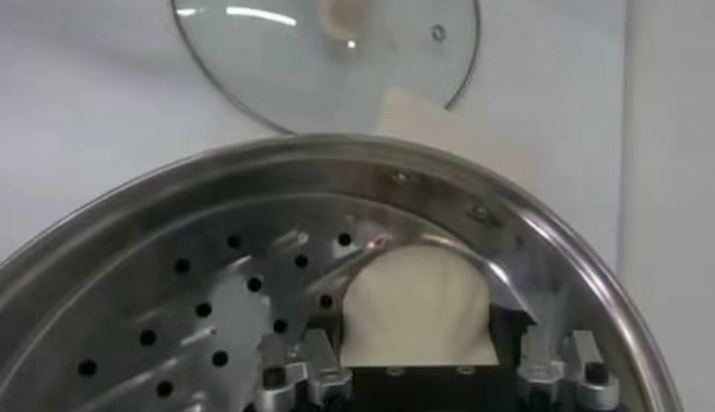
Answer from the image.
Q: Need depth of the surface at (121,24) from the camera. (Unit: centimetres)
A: 40.3 cm.
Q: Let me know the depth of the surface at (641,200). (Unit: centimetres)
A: That's 48.4 cm.
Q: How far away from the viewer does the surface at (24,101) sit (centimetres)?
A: It's about 37.2 cm away.
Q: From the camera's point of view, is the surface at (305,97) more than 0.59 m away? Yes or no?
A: no
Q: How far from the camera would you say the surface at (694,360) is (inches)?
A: Roughly 15.5 in.
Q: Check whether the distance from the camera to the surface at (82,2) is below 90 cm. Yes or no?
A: yes
